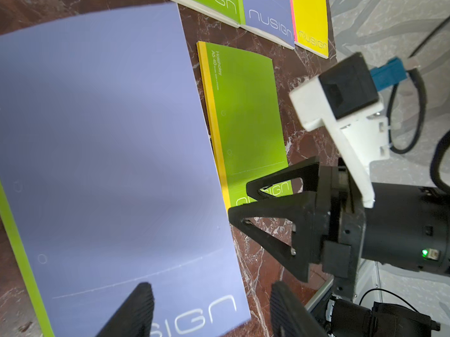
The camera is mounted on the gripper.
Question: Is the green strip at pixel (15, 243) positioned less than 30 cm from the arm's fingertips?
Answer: yep

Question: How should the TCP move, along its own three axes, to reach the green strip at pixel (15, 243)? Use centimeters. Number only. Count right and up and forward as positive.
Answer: [-13.5, -2.0, 4.9]

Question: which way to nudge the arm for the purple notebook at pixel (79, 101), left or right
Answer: left

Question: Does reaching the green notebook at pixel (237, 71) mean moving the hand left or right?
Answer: right

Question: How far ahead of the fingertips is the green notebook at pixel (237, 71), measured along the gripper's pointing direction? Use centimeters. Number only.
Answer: 25.7

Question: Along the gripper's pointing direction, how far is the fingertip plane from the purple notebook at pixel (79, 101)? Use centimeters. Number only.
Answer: 6.9

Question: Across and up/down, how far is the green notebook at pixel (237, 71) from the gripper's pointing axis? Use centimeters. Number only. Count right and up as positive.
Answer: [3.5, 6.9]

